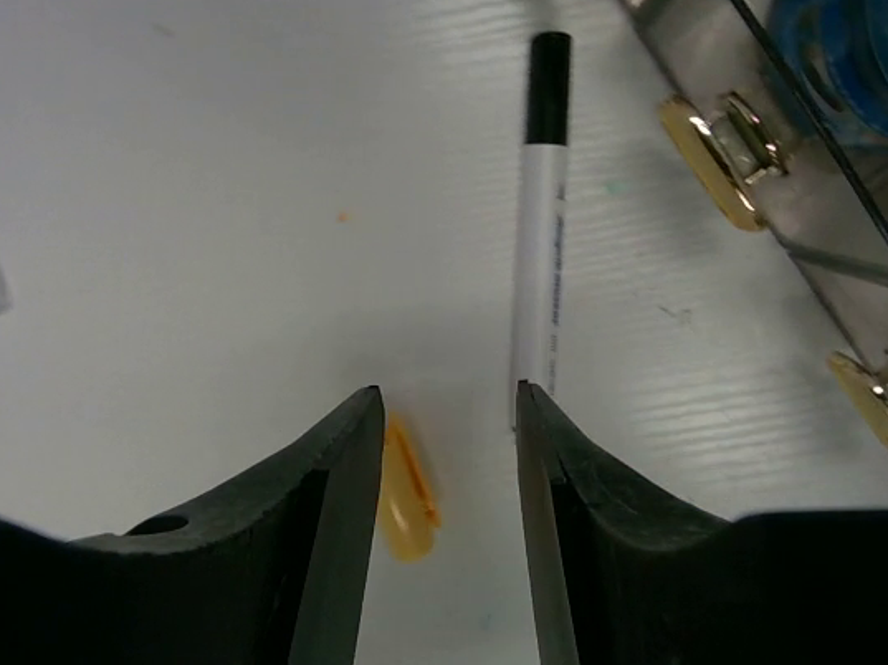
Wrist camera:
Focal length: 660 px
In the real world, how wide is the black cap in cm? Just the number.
1.2

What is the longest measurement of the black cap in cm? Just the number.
3.1

